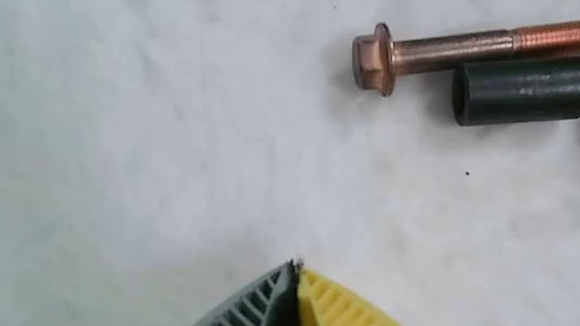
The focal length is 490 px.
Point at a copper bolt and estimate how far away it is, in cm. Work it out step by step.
Position in the image: (383, 58)
Opposite edges: (352, 59), (557, 56)
Apparent size = √((557 − 352)² + (59 − 56)²) = 205 px
True size ≈ 6.2 cm
Distance from the camera = focal length × true size / apparent size = 490 × 6.2 / 205 = 14.8 cm
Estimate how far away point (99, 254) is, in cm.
15.4
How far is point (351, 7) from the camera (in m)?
0.160
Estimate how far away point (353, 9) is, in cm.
16.0
